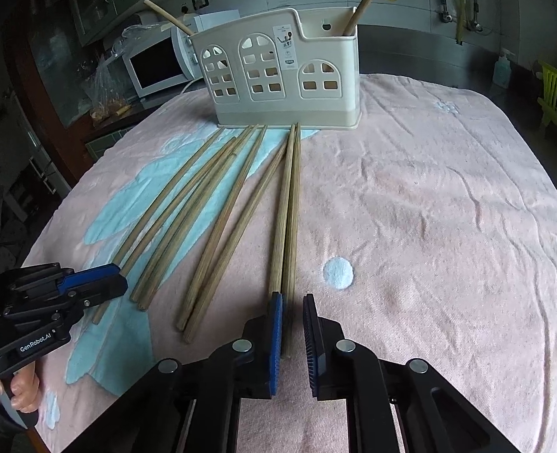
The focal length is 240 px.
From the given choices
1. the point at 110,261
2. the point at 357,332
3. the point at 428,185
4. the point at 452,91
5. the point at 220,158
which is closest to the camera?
the point at 357,332

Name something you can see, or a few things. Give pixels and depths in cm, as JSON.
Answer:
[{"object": "holder", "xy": [282, 77], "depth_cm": 22.1}]

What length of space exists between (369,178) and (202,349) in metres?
0.174

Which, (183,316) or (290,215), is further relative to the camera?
(290,215)

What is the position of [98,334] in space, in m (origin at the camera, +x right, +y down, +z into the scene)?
(-0.149, 0.084, 0.140)

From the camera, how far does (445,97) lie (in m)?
0.295

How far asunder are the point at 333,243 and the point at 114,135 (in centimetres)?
105.5

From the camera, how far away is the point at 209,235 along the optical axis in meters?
0.181

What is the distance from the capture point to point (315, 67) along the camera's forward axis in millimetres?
202

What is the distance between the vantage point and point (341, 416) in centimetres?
8.6

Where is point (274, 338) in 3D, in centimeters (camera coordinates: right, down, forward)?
(-0.2, 3.9, 7.8)

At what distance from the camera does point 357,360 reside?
0.206 ft

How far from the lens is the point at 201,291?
0.149m

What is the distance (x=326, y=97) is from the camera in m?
0.225

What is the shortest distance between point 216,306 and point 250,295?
0.023m

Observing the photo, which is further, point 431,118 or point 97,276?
point 431,118

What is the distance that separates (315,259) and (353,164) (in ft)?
0.331

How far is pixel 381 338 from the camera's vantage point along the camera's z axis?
0.107m
